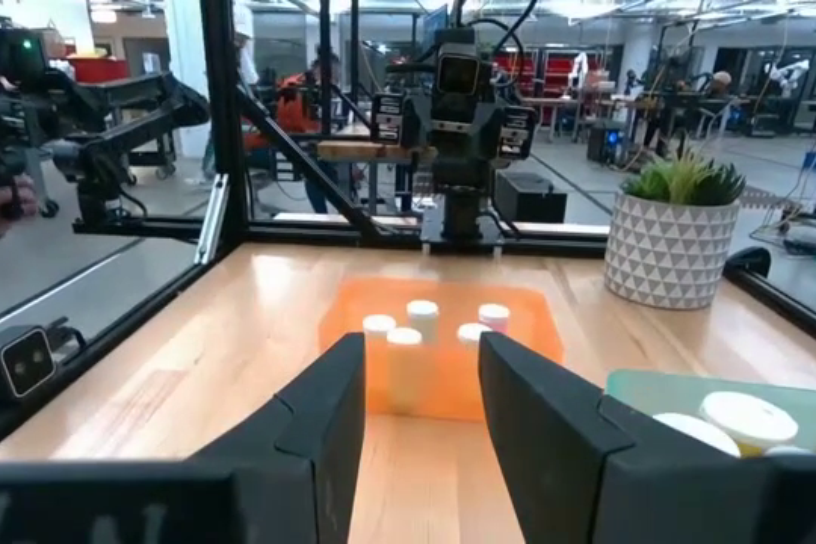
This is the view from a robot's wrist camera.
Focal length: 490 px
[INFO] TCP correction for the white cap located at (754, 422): right 202 millimetres, down 122 millimetres
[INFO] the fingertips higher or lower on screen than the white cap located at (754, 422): higher
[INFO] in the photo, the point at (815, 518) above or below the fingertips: below
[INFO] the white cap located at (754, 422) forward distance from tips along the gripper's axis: 136 millimetres
